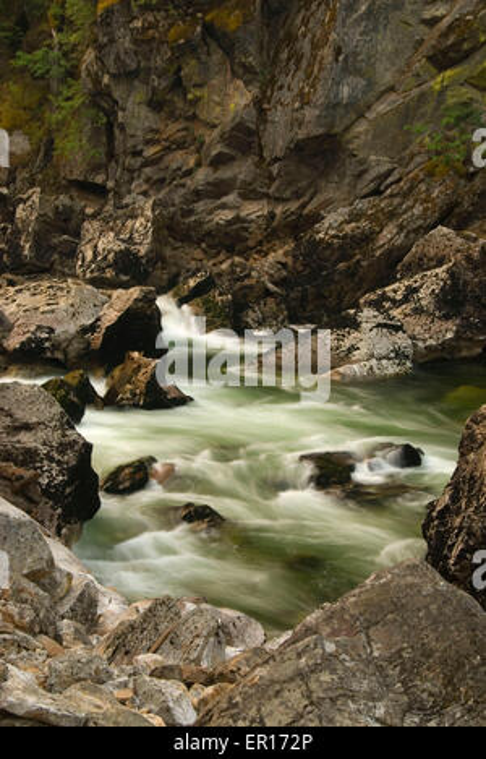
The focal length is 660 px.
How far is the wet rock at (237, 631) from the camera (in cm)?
467.2
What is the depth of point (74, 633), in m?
4.156
